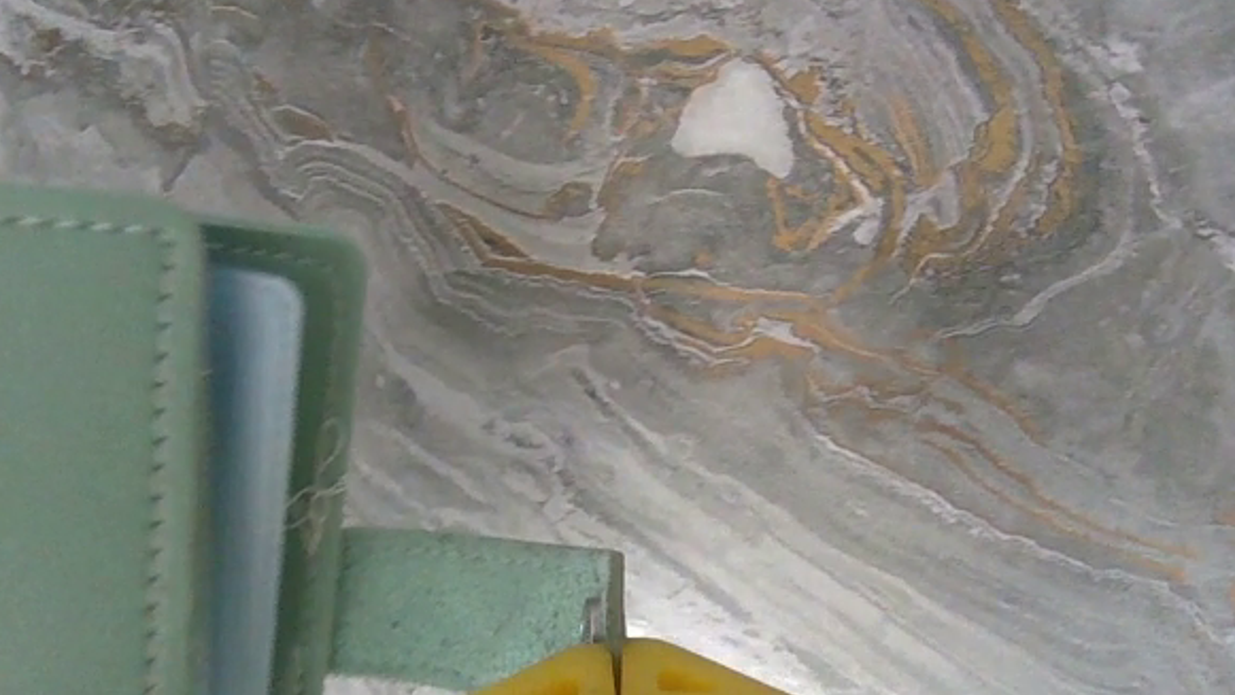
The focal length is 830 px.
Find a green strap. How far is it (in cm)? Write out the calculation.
Location: (468, 608)
Edge pixels: (336, 599), (622, 629)
Apparent size = √((622 − 336)² + (629 − 599)²) = 288 px
True size ≈ 3.5 cm
Distance = focal length × true size / apparent size = 830 × 3.5 / 288 = 10.1 cm
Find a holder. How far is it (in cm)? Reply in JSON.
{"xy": [54, 543], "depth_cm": 7.6}
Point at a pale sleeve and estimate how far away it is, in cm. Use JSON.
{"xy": [247, 500], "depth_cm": 8.7}
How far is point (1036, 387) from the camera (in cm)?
12.9
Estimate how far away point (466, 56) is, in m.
0.160
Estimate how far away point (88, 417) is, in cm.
7.6
